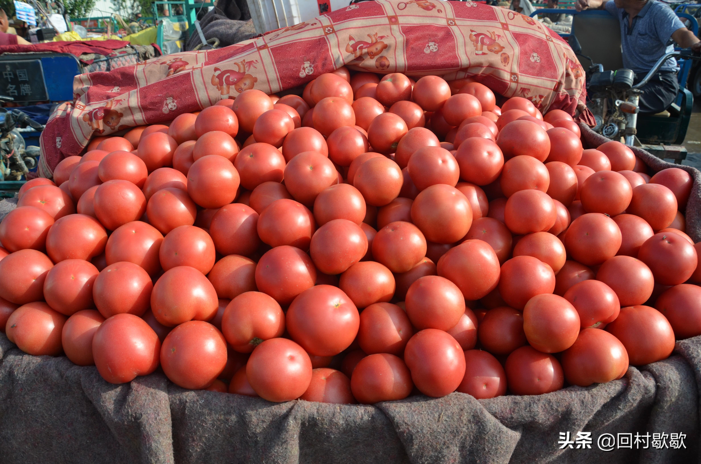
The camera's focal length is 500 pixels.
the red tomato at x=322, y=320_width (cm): 8.3
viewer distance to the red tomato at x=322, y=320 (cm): 56.3
